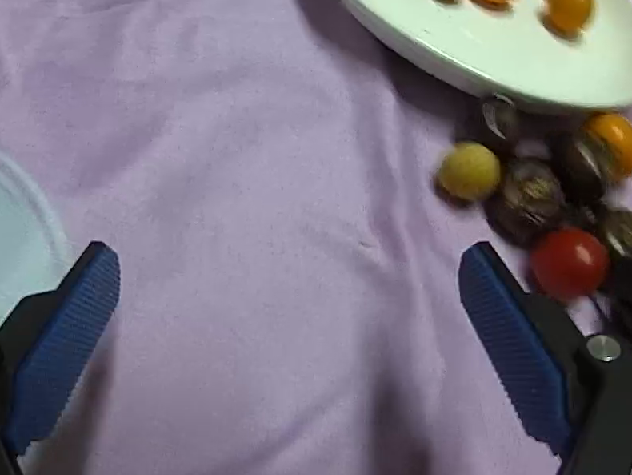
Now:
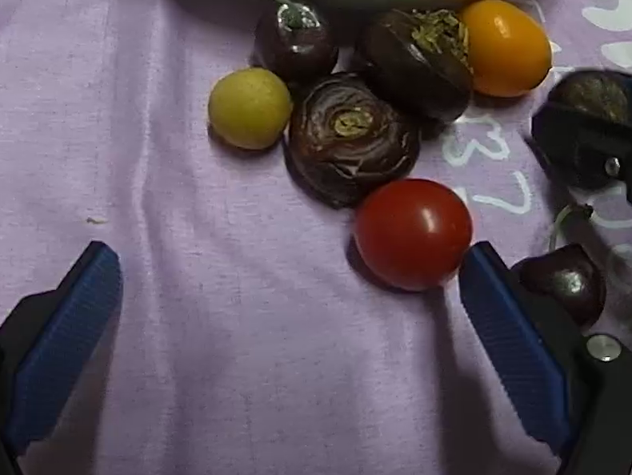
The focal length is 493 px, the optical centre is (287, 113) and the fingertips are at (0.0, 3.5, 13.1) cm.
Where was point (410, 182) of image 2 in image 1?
[570, 232]
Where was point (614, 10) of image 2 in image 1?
out of view
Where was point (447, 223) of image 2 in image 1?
[595, 260]
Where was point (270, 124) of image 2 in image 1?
[491, 184]
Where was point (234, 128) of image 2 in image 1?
[469, 185]
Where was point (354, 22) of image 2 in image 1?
[530, 121]
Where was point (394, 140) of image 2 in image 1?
[562, 204]
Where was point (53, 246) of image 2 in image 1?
[332, 261]
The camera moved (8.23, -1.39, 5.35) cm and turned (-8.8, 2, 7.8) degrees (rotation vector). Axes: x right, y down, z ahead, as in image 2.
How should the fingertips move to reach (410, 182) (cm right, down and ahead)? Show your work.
Match in image 1: (570, 232)
Lens distortion: too large to triangulate
Depth ≈ 12.6 cm
Right of the camera = (x - centre x) · depth / focal length = (410 - 287) · 12.6 / 493 = 3.1 cm
Down from the camera = (y - centre y) · depth / focal length = (182 - 113) · 12.6 / 493 = 1.8 cm
Offset = (right, down, depth) - fingertips = (3.1, 1.8, 12.6) - (0.0, 3.5, 13.1) = (3.1, -1.7, -0.5) cm
Between the fingers? maybe
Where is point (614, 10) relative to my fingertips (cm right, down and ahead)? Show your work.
Match in image 1: out of view, so can't triangulate
Depth ≈ 21.2 cm
Right of the camera ≈ 17.0 cm
Down from the camera ≈ -5.4 cm
Offset = (right, down, depth) - fingertips = (17.0, -5.4, 21.2) - (0.0, 3.5, 13.1) = (17.0, -8.9, 8.1) cm
Between the fingers? no
